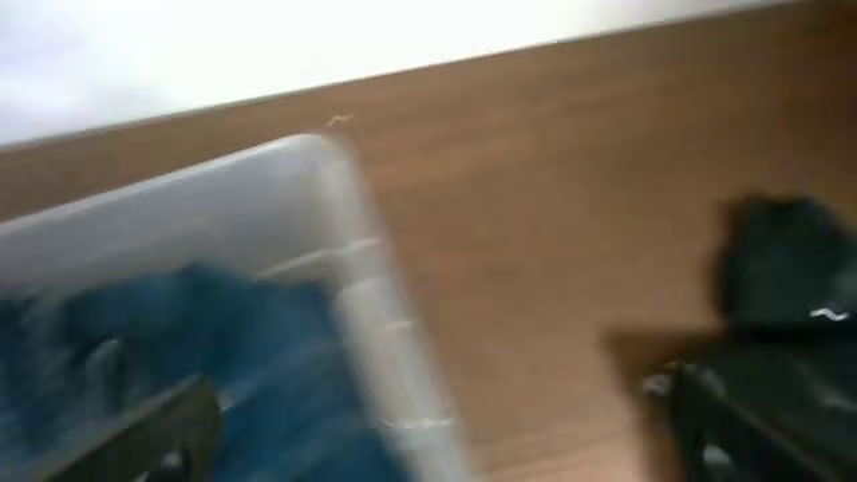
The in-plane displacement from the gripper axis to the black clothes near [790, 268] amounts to 0.310 m to the right and 0.103 m down.
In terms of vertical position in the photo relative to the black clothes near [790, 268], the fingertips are further down.
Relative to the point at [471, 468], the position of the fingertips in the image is higher.
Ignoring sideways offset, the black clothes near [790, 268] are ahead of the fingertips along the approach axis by 0.253 m.
